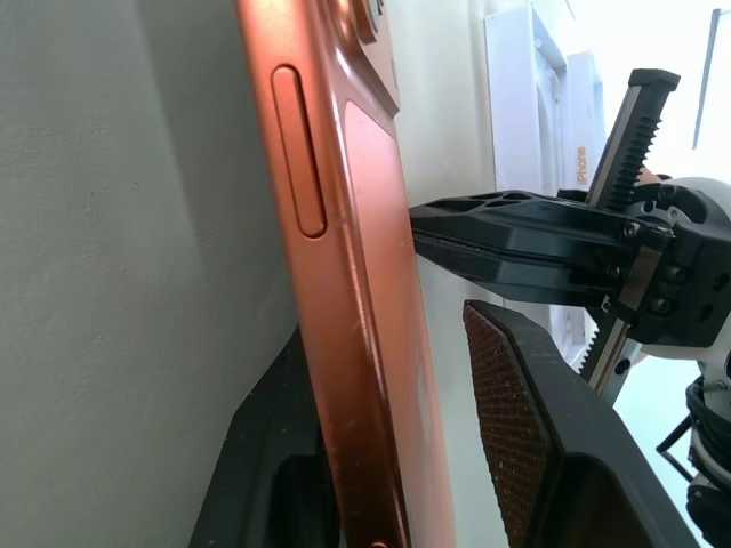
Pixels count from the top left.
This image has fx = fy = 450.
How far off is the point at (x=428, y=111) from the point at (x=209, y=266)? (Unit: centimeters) My estimate is 10.2 centimeters.
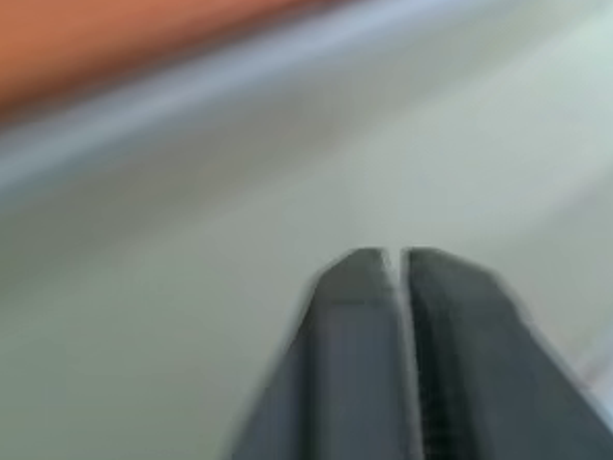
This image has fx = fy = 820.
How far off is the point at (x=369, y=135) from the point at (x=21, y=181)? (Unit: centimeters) My estimate is 5.5 centimeters.
